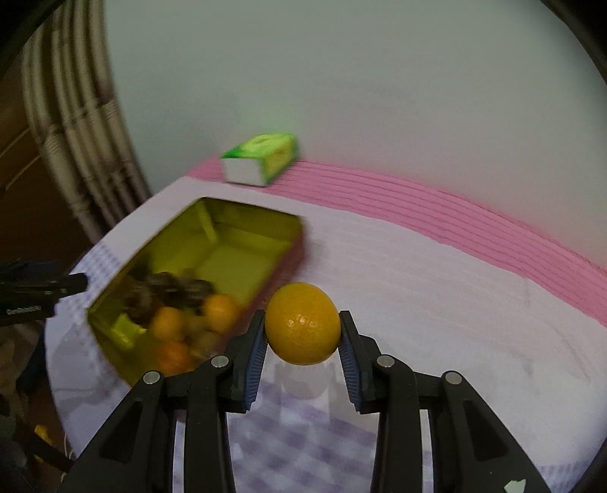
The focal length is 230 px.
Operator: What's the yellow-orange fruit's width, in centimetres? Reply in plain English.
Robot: My estimate is 3.4cm.
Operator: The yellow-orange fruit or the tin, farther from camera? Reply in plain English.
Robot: The farther one is the tin.
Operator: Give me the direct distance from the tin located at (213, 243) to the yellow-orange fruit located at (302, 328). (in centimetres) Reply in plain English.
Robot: Estimated: 25.2cm.
